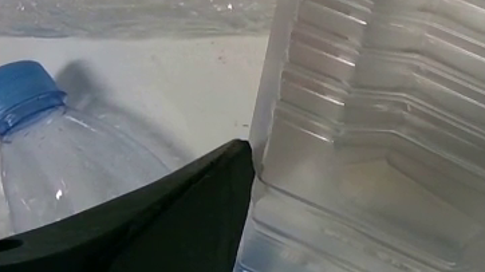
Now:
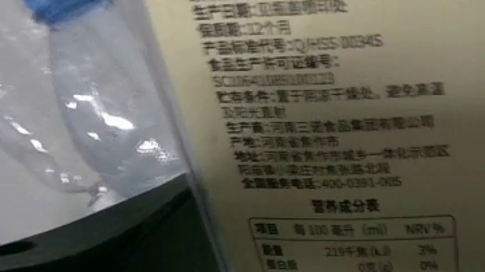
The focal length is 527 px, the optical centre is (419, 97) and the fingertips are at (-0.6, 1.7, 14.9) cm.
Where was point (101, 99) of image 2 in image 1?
[66, 200]
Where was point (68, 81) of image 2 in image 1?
[24, 190]
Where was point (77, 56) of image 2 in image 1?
[35, 164]
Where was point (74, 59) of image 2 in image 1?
[31, 167]
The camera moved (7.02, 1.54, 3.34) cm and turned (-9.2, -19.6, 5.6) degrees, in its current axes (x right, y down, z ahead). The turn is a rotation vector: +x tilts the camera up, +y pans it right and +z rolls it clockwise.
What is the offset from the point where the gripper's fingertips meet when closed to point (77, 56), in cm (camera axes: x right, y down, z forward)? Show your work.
In image 1: (35, 164)
Lens distortion: small
Without the rotation = (35, 164) rotated by (9.2, 19.6, -5.6) degrees = (268, 98)
Shift in x = 268 − 77 = 191 px
Pixels from centre = 268 − 419 = -151 px
Depth = (focal length × move right − pixels from centre × move ahead) ÷ shift = (527 × 7.02 − (-151) × 3.34) ÷ 191 = (3699.54 − (-504.34)) ÷ 191 = 4203.88 ÷ 191 = 22.0 cm
Right of the camera ≈ -14.5 cm
Down from the camera ≈ -1.7 cm
Offset = (right, down, depth) − fingertips = (-14.5, -1.7, 22.0) − (-0.6, 1.7, 14.9) = (-13.9, -3.4, 7.1) cm
Would the fingertips close on that exact spot? no
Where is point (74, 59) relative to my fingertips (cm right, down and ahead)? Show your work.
In image 1: (31, 167)
Lens distortion: small
Without the rotation = (31, 167) rotated by (9.2, 19.6, -5.6) degrees = (266, 100)
Shift in x = 266 − 74 = 192 px
Pixels from centre = 266 − 419 = -153 px
Depth = (focal length × move right − pixels from centre × move ahead) ÷ shift = (527 × 7.02 − (-153) × 3.34) ÷ 192 = (3699.54 − (-511.02)) ÷ 192 = 4210.56 ÷ 192 = 21.9 cm
Right of the camera ≈ -14.6 cm
Down from the camera ≈ -1.6 cm
Offset = (right, down, depth) − fingertips = (-14.6, -1.6, 21.9) − (-0.6, 1.7, 14.9) = (-14.0, -3.3, 7.0) cm
Would the fingertips close on that exact spot? no
